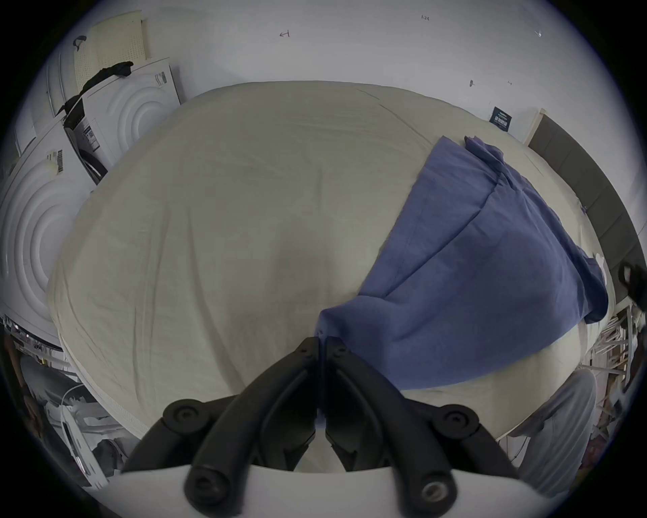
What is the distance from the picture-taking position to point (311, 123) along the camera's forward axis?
0.26 meters

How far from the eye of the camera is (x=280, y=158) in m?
0.20

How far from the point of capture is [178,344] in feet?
0.34

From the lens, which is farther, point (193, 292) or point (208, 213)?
point (208, 213)

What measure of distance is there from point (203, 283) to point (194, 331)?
0.121 ft

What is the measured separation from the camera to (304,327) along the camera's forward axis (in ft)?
0.38

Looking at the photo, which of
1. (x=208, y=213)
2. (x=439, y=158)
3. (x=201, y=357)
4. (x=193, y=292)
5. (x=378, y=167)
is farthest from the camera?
(x=439, y=158)

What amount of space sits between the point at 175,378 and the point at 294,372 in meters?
0.10

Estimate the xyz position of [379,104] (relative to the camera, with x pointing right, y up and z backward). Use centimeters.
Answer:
(14.0, 38.9, -36.2)

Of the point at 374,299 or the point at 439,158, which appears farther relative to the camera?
the point at 439,158

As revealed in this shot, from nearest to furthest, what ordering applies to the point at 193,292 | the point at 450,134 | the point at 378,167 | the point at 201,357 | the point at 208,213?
the point at 201,357
the point at 193,292
the point at 208,213
the point at 378,167
the point at 450,134

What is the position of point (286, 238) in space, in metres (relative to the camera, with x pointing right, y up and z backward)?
(-0.030, 0.017, -0.148)

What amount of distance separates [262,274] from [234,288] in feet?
0.08

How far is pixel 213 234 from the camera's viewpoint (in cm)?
15.0

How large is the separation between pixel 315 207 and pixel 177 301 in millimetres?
140

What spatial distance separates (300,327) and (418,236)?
0.397 feet

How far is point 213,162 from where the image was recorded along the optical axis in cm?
21.0

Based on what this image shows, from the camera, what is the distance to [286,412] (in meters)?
0.06

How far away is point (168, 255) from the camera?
141 millimetres

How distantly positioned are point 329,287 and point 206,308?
9.1cm

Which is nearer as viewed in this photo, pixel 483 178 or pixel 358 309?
pixel 358 309

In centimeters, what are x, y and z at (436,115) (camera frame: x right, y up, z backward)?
(32.2, 41.3, -38.1)

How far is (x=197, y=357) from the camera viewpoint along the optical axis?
0.334ft
